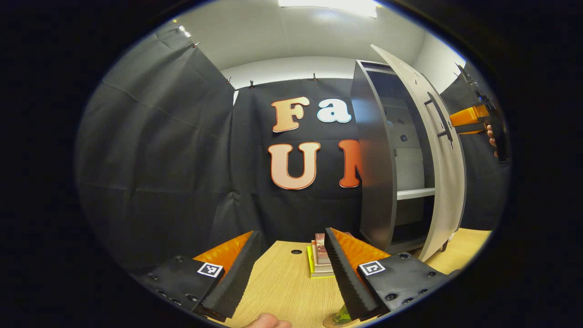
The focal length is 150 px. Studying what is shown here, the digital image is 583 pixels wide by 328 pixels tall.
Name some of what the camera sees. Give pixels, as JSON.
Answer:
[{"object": "table", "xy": [282, 291]}, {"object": "coaster", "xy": [329, 324]}]

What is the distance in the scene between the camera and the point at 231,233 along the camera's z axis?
2.446 feet

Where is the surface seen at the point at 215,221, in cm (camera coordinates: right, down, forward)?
(-40.9, 34.9, 66.8)

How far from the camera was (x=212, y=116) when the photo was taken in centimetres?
78.1

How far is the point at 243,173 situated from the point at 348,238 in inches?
33.60

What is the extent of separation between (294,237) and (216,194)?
1.796ft

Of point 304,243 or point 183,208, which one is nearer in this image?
point 183,208

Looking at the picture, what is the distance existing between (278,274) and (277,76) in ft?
7.48

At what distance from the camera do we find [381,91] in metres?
0.58

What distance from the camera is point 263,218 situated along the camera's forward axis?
865 mm

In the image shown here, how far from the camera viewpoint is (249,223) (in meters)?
0.83

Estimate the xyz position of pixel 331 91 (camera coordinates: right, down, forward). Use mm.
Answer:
(301, -612, 910)

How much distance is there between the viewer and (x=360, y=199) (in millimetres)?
731

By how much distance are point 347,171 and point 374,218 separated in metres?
0.37

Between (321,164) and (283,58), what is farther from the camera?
(283,58)

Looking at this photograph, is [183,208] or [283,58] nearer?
[183,208]

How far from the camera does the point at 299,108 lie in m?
0.92

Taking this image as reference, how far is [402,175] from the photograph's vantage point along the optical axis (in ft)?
1.78
